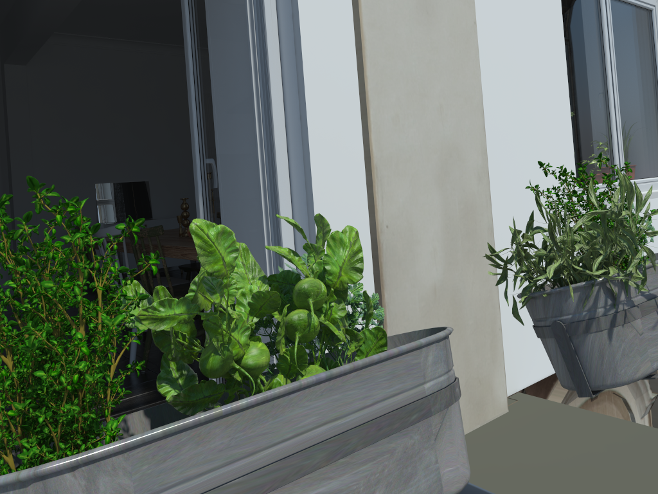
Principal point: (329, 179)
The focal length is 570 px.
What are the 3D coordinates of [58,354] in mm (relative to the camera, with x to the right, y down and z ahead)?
(-210, 135, 438)

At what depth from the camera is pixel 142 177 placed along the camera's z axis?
7578 millimetres

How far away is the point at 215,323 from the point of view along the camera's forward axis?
49 cm

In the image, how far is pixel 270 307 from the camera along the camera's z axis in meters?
0.53

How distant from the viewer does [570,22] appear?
10.6 feet

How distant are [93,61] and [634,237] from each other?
7.51 m

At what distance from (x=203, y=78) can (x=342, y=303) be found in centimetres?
1463

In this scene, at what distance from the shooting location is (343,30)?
1958 millimetres

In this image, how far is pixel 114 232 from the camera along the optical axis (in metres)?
3.27

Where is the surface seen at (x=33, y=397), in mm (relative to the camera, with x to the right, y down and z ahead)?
(-222, 163, 425)

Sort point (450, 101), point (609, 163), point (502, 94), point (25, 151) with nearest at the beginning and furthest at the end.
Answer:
point (450, 101)
point (502, 94)
point (609, 163)
point (25, 151)

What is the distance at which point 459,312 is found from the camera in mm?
2110

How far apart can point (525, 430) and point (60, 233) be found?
626 cm

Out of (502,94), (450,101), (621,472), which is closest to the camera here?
(621,472)

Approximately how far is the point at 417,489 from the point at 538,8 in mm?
2674

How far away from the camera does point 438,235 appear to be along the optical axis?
2065mm

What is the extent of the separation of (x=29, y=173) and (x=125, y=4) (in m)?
2.27

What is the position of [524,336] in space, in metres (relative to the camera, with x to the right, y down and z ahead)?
(0.87, 0.70, 2.52)

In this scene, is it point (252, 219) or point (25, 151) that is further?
point (252, 219)

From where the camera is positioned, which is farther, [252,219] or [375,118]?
[252,219]

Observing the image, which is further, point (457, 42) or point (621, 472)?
point (457, 42)

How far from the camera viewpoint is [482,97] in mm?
2282

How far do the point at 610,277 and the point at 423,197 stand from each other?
1294 mm
